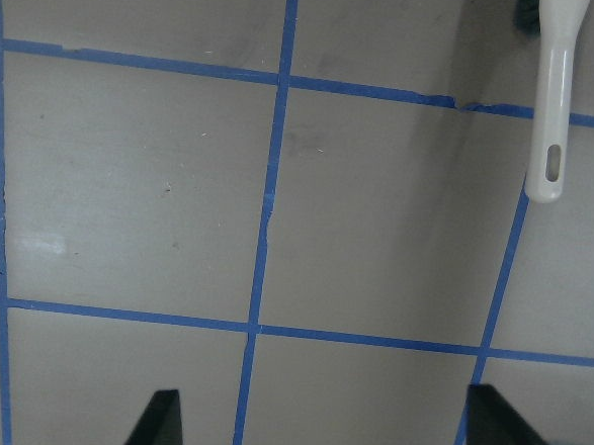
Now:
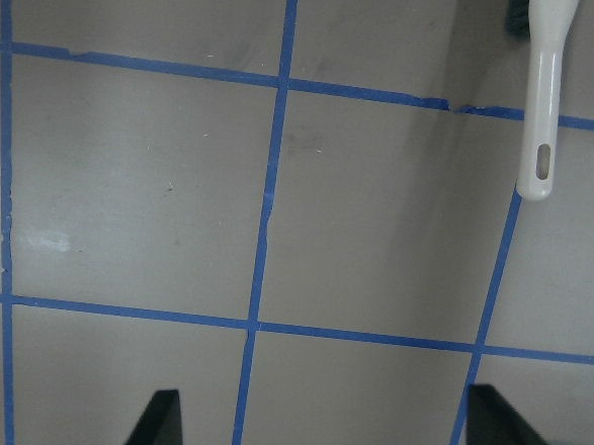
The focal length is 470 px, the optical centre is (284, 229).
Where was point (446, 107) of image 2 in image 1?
[453, 105]
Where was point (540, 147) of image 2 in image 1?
[550, 147]
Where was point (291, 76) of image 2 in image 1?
[292, 73]
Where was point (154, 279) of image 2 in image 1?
[152, 282]
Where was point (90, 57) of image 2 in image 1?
[84, 54]
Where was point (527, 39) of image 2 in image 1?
[537, 35]
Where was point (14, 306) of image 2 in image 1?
[10, 310]
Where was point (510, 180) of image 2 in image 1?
[518, 180]
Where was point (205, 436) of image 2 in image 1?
[205, 439]
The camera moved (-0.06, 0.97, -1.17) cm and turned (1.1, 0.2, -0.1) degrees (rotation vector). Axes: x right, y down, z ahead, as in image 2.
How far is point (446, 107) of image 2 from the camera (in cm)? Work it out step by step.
In image 1: (453, 105)
Lens distortion: small
With the camera's turn undone = (453, 105) rotated by (-1.1, -0.2, 0.1) degrees = (451, 115)
Parallax in y = 115 - 107 = 8 px, too small to triangulate
Depth ≈ 43.2 cm
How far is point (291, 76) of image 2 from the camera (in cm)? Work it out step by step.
In image 1: (292, 73)
Lens distortion: small
With the camera's turn undone = (292, 73) rotated by (-1.1, -0.2, 0.1) degrees = (291, 83)
Parallax in y = 83 - 76 = 7 px, too small to triangulate
Depth ≈ 42.1 cm
